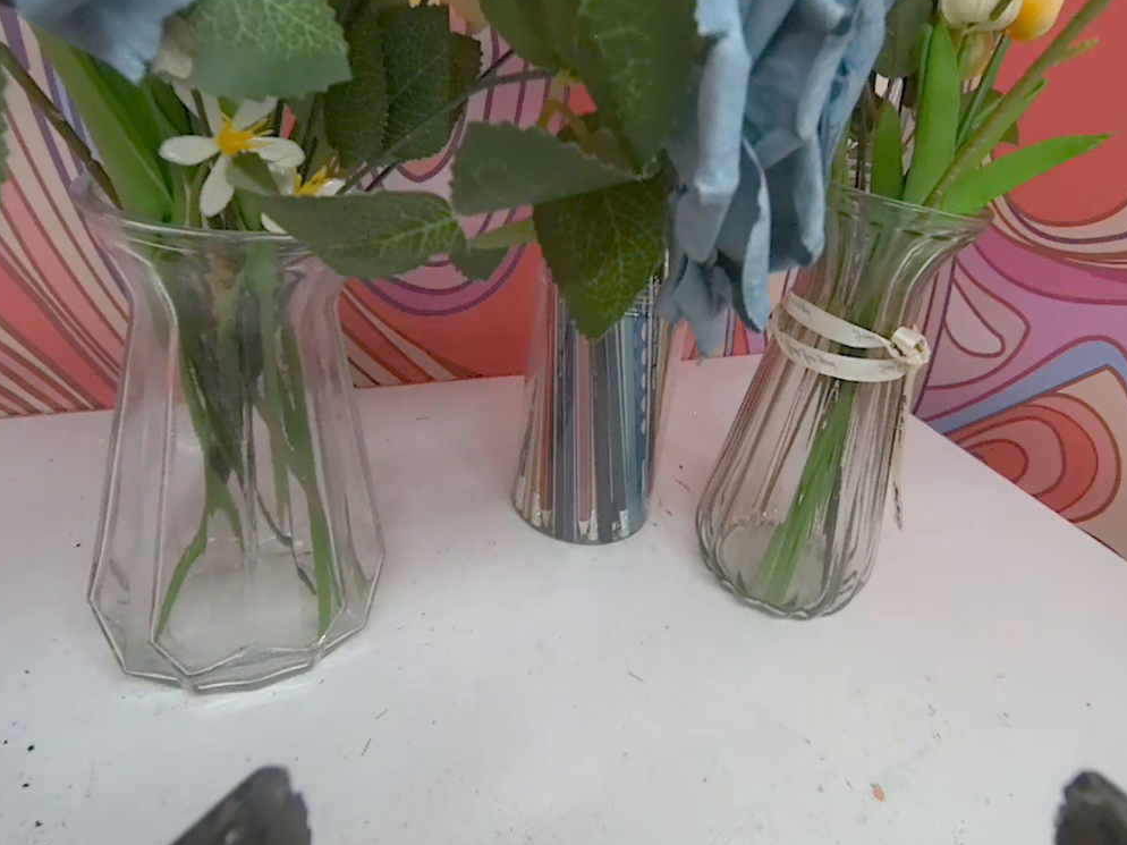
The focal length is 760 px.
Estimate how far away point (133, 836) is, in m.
0.26
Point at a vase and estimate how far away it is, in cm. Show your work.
Position in the image: (793, 504)
Endpoints: (761, 609), (896, 200)
Size in pixels = sqrt((896 - 761)^2 + (609 - 200)^2) = 431 px
Physical size: about 20.9 cm
Depth = focal length * physical size / size in pixels = 760 * 20.9 / 431 = 36.9 cm
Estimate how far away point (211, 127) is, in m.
0.21
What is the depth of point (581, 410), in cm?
40.6
